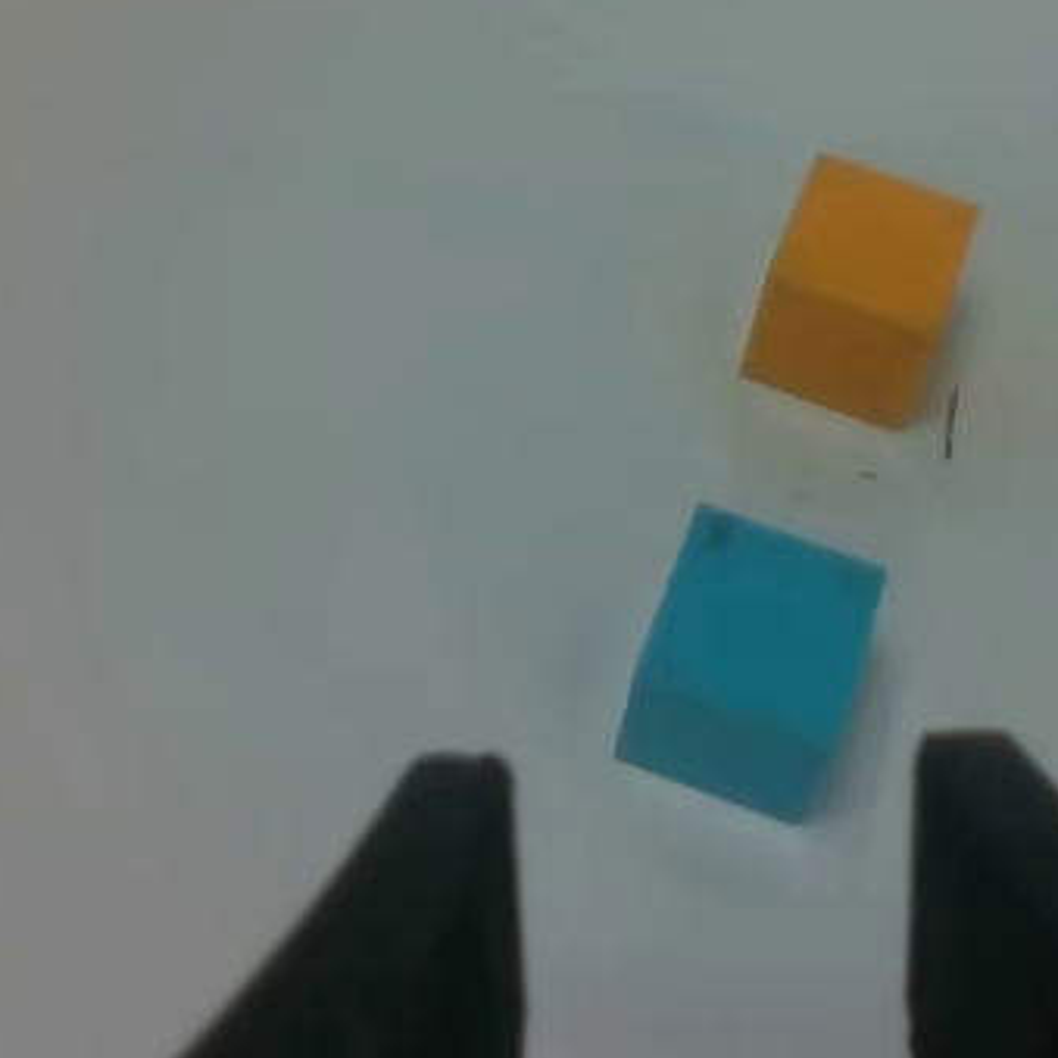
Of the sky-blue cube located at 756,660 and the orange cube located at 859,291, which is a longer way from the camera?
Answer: the orange cube
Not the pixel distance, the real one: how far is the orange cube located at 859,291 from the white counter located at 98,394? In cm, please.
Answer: 17.0 cm
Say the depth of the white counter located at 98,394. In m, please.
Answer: 0.422 m
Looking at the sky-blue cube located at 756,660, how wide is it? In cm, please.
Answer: 4.1 cm
